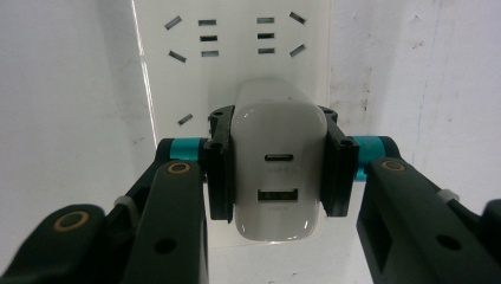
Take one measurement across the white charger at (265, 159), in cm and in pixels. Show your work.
Real size ≈ 2.8 cm
Edges: (235, 156), (322, 166)
Apparent size = √((322 − 235)² + (166 − 156)²) = 88 px
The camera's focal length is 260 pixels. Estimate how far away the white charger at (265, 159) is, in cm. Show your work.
Depth = focal length × real size / apparent size = 260 × 2.8 / 88 = 8.3 cm
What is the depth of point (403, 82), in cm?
15.8
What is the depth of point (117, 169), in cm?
15.7
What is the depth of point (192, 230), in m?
0.050
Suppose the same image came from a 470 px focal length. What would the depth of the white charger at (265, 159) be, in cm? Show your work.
Depth = focal length × real size / apparent size = 470 × 2.8 / 88 = 15.0 cm
